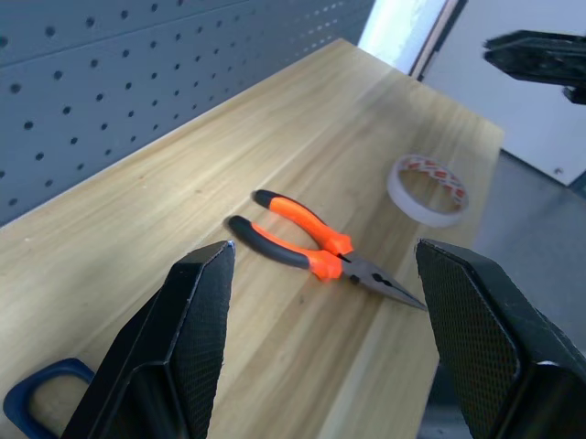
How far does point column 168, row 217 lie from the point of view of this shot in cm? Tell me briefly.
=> About 28.4cm from the camera.
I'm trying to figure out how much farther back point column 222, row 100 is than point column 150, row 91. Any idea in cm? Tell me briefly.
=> Around 9.8cm, I think.
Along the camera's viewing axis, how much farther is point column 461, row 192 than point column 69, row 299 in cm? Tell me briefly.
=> Point column 461, row 192 sits 16.3cm further back.
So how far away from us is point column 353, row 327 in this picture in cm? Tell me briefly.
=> Around 26.4cm.
